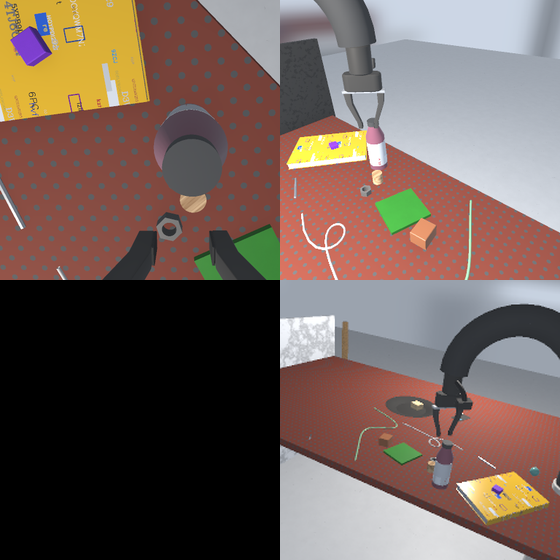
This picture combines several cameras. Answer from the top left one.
Work out how much the end effector should move sideways and vertically to point at the tile at pixel (x=257, y=253).
A. 0.09 metres to the right, 0.10 metres down B. 0.09 metres to the left, 0.10 metres up C. 0.09 metres to the right, 0.10 metres up D. 0.09 metres to the left, 0.10 metres down
A
Which way and how far, horizontally and vertically, to line the fingers up with the block at pixel (x=31, y=46)?
A. 0.14 metres to the right, 0.12 metres down B. 0.14 metres to the right, 0.12 metres up C. 0.14 metres to the left, 0.12 metres up D. 0.14 metres to the left, 0.12 metres down
C
Does the book lie on the left-hand or right-hand side of the gripper?
A. right B. left
B
nearest to the jaws — the nut or the cylinder?
A. the nut B. the cylinder
B
left or right of the jaws: the driver bit
A. right B. left
B
Along the gripper's forward direction, how far do the fingertips have left to the book?
A. 0.06 metres B. 0.09 metres C. 0.13 metres
C
How far does the driver bit lie from the point of view of this shot?
A. 0.51 metres B. 0.29 metres
B
